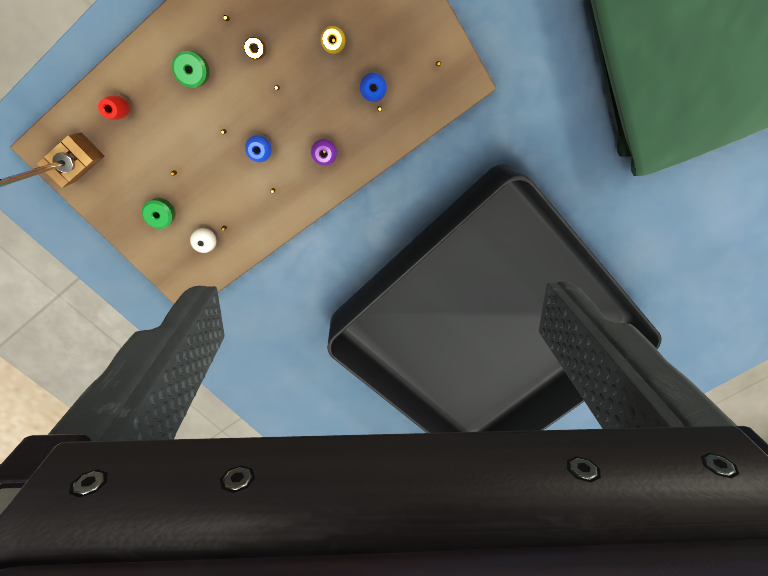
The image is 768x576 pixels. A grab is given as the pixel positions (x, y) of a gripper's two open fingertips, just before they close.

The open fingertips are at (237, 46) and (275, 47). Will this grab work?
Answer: Yes

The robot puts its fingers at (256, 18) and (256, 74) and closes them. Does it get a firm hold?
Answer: Yes

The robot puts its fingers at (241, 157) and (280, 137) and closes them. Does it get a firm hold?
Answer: Yes

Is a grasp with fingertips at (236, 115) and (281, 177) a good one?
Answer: Yes

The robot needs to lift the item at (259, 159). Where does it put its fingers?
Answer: [[240, 124], [280, 168]]

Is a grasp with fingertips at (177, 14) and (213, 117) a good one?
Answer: Yes

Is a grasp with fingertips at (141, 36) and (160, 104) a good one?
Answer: No

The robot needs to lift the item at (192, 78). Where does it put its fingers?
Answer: [[185, 33], [199, 102]]

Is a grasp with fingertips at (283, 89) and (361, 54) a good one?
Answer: No

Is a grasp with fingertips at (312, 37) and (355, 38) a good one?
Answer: Yes

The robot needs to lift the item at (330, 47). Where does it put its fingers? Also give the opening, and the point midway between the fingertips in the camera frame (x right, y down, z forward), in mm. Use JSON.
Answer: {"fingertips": [[318, 64], [349, 15]], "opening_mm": 37, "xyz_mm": [-35, -171, 327]}

